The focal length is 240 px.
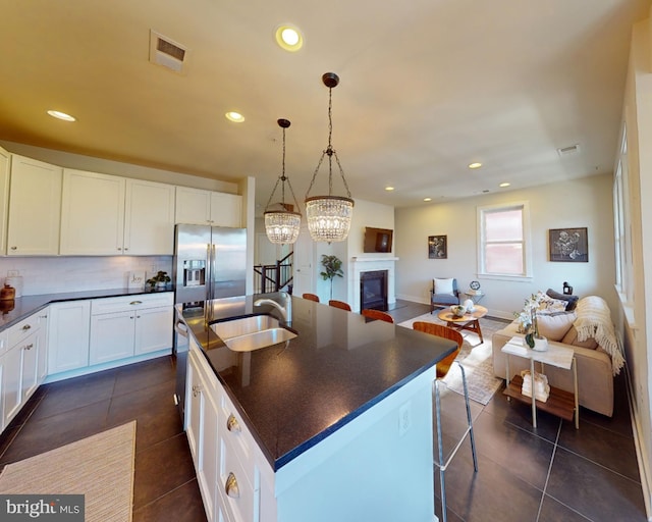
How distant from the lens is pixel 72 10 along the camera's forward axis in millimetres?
1286

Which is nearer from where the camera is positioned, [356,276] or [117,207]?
[117,207]

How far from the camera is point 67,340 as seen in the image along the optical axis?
8.60ft

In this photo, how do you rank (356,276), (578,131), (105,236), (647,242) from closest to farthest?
1. (647,242)
2. (578,131)
3. (105,236)
4. (356,276)

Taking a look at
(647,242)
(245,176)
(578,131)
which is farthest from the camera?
(245,176)

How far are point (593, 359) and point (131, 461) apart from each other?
3.70 m

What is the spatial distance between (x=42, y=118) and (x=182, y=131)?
1248 mm

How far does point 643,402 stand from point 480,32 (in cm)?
254

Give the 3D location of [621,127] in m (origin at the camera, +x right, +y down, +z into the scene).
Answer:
(2.97, -1.34, 2.40)

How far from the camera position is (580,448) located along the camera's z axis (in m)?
1.75

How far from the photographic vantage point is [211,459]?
121 centimetres

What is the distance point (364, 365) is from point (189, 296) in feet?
10.1

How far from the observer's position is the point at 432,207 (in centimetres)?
627

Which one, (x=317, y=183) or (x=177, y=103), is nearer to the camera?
(x=177, y=103)

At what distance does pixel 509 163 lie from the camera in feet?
11.3

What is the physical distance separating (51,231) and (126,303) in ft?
3.55

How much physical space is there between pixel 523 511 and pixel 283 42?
3081mm

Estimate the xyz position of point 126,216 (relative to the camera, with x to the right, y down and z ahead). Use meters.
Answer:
(-2.61, -0.58, 3.13)

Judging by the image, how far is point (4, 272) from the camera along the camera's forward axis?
8.57 ft

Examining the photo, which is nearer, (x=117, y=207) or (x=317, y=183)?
(x=117, y=207)

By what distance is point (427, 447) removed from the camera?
1214 millimetres

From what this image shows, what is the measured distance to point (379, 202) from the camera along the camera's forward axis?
6051 millimetres

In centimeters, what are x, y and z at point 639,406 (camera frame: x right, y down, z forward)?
(232, 108, 177)
